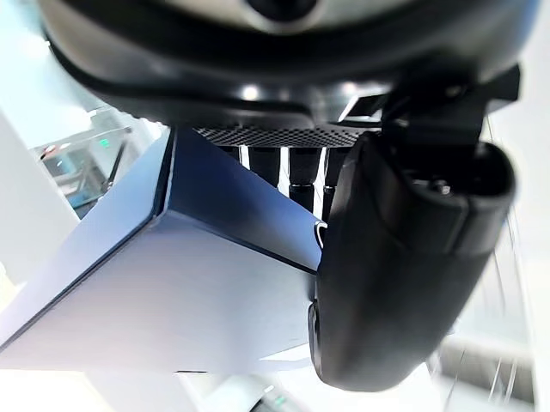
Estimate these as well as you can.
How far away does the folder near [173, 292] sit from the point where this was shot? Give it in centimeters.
8.3 centimeters from the camera.
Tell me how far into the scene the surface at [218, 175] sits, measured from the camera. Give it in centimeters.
8.2 centimeters from the camera.
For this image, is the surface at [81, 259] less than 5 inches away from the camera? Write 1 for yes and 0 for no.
1
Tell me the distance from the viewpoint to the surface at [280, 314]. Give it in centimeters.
Around 10.9 centimeters.
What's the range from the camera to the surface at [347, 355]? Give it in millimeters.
It's roughly 67 millimeters from the lens.
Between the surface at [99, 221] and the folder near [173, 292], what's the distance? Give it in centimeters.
Roughly 3.6 centimeters.
